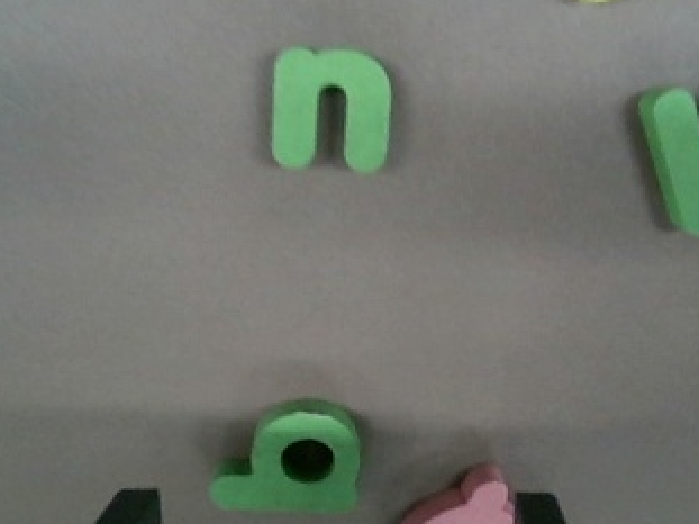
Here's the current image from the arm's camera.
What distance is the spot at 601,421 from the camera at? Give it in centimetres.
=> That's 19.9 centimetres.
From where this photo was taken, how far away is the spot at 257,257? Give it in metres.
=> Depth: 0.188 metres.
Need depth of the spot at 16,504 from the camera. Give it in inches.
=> Around 7.9 inches.
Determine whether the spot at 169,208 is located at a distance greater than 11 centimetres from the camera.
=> yes
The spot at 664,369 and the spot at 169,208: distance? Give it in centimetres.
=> Straight line: 11.6 centimetres.
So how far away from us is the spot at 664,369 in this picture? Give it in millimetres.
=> 196 millimetres from the camera.
